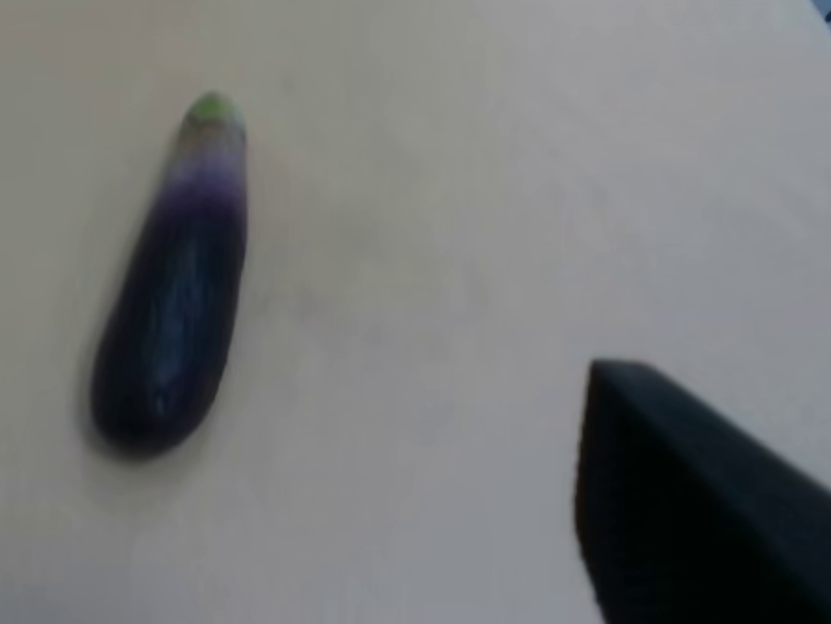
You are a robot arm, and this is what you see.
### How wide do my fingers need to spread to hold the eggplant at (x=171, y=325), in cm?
~4.2 centimetres

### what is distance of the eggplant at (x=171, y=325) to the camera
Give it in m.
~0.389 metres

